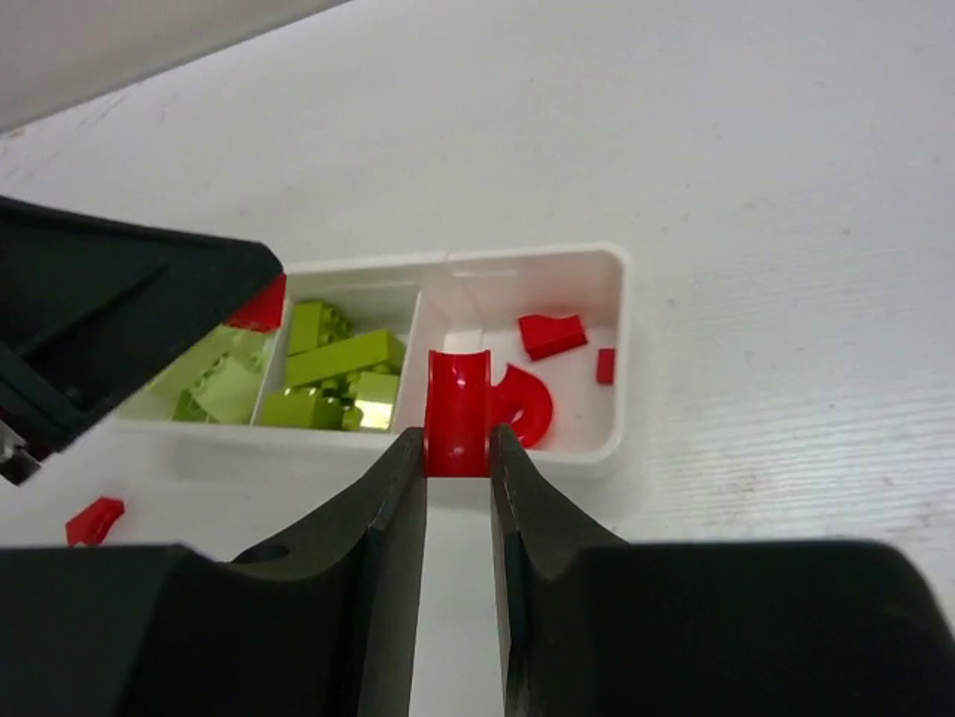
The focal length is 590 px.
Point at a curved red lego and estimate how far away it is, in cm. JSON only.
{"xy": [458, 377], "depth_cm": 14.8}
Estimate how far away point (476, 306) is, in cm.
31.7
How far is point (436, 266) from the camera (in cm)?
28.9
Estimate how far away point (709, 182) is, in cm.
32.1
